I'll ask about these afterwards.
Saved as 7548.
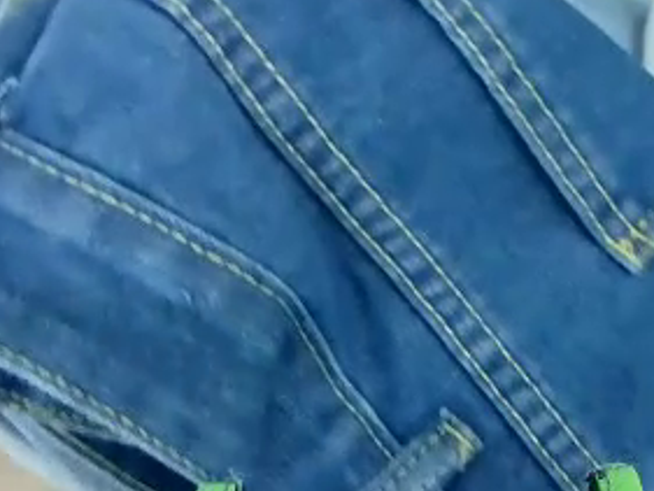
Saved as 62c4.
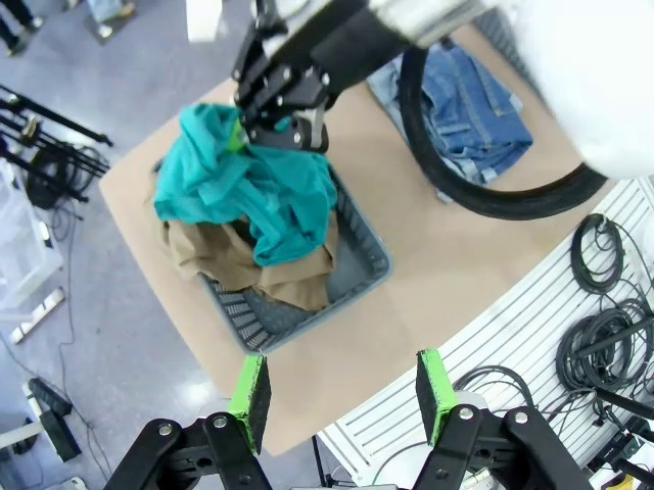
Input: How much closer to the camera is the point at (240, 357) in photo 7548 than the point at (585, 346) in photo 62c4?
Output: 479 millimetres.
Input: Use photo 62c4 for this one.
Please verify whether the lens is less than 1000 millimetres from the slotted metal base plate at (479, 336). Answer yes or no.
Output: Yes.
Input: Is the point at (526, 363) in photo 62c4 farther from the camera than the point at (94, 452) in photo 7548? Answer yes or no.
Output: Yes.
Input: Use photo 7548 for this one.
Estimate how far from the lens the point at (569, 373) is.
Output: Approx. 196 millimetres.
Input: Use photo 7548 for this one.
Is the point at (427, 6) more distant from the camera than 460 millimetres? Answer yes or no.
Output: No.
